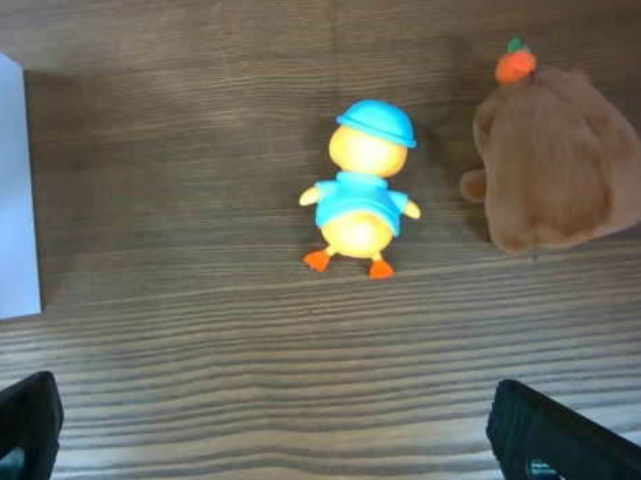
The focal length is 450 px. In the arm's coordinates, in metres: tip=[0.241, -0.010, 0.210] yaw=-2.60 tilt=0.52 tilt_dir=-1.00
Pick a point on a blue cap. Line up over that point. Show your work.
Blue cap: at (376, 118)
Going straight down, the gripper lands at: (288, 310)
Gap right in the image ≈ 0.055 m
Gap up in the image ≈ 0.124 m
Image right, in the arm's axes = (cos(yaw), sin(yaw)) = (cos(-2.60), sin(-2.60)) = (-0.857, -0.516)
Image up, in the arm's axes = (-sin(yaw), cos(yaw)) = (0.516, -0.857)
Move = gap right × image right + gap up × image up = 0.055 × (-0.857, -0.516) + 0.124 × (0.516, -0.857) = (0.017, -0.135) m
Goal = tip + move = (0.241, -0.010) + (0.017, -0.135) = (0.258, -0.145) m
Length of the move = √(0.017² + (-0.135)²) = 0.136 m
Lined up to begin with (within 0.02 m)? 0.136 ≥ 0.02, so no
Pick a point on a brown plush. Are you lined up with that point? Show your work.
Brown plush: at (565, 185)
Going straight down, the gripper lands at: (288, 310)
Gap right in the image ≈ 0.152 m
Gap up in the image ≈ 0.076 m
Image right, in the arm's axes = (cos(yaw), sin(yaw)) = (cos(-2.60), sin(-2.60)) = (-0.857, -0.516)
Image up, in the arm's axes = (-sin(yaw), cos(yaw)) = (0.516, -0.857)
Move = gap right × image right + gap up × image up = 0.152 × (-0.857, -0.516) + 0.076 × (0.516, -0.857) = (-0.091, -0.144) m
Goal = tip + move = (0.241, -0.010) + (-0.091, -0.144) = (0.150, -0.154) m
Length of the move = √((-0.091)² + (-0.144)²) = 0.170 m
Lined up (within 0.02 m)? 0.170 ≥ 0.02, so no
